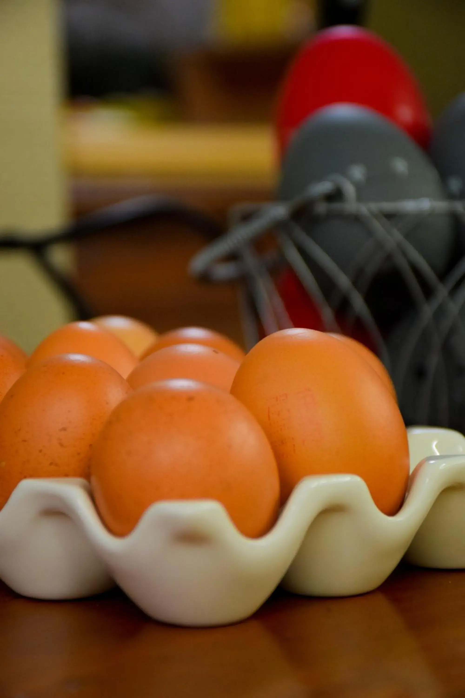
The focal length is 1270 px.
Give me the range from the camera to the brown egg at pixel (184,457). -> 0.301 meters
